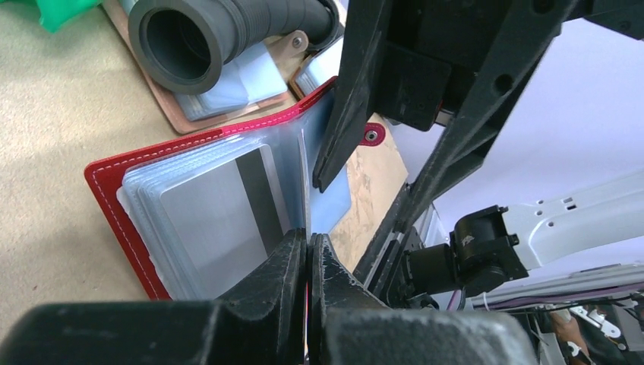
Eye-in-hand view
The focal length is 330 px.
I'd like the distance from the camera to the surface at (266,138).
16.0 cm

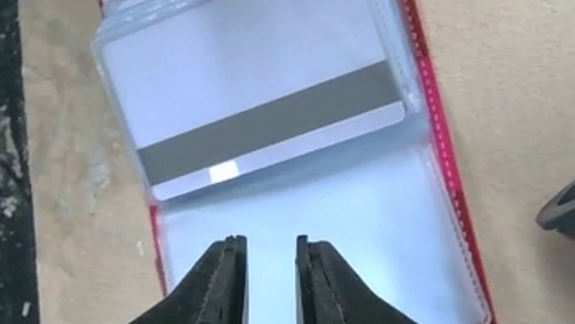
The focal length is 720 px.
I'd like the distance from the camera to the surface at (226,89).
22.2 cm

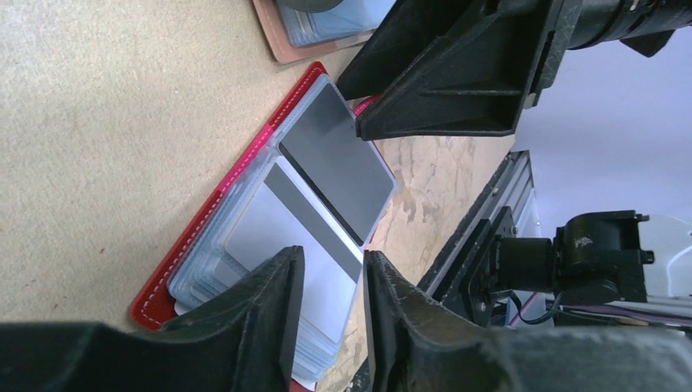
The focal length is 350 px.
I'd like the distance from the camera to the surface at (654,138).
52.8 cm

